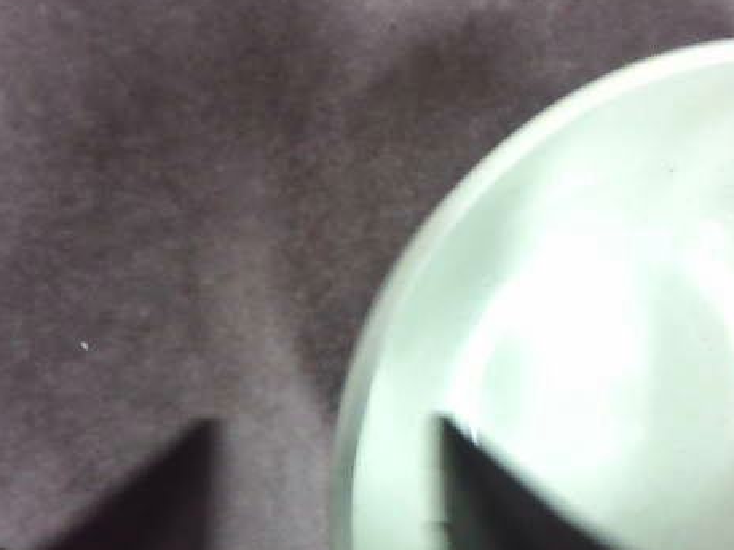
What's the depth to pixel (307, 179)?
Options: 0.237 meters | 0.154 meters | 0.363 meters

0.154 meters

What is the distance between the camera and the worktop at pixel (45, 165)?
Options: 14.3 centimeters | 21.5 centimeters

14.3 centimeters

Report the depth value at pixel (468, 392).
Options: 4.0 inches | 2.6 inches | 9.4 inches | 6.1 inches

6.1 inches

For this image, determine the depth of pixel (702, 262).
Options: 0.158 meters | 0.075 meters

0.158 meters

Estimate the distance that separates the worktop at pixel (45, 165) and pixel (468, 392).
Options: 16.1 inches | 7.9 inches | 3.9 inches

3.9 inches

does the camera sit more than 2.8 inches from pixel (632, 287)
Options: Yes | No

Yes

